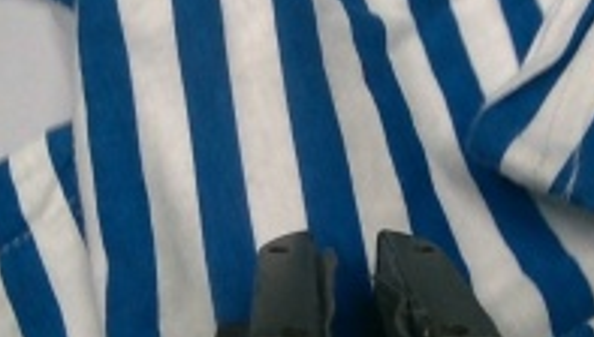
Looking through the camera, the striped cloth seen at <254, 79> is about 12.5 centimeters away.
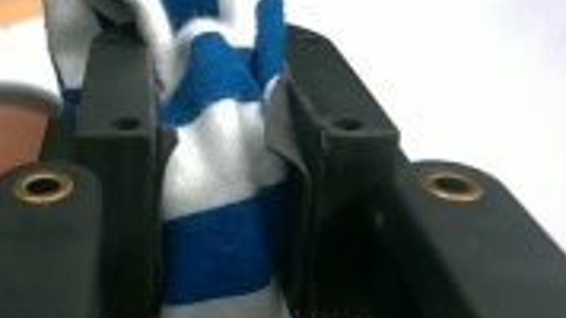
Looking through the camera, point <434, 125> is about 51.3 centimeters away.
